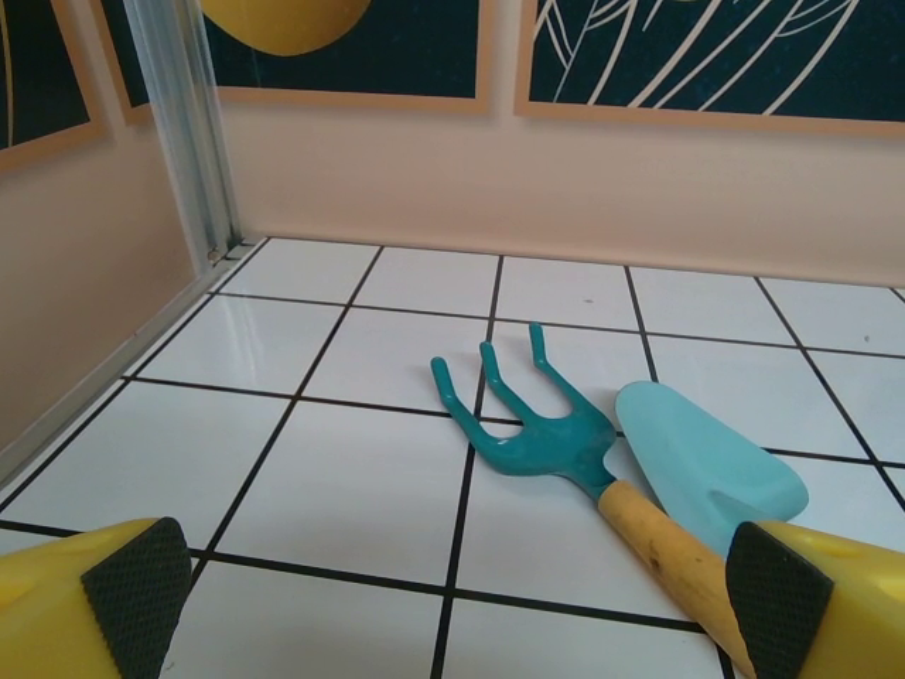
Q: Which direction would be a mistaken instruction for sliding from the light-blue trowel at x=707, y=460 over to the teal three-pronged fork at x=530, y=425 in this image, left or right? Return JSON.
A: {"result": "right"}
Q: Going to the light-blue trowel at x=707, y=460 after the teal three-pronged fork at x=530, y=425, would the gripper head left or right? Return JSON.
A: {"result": "right"}
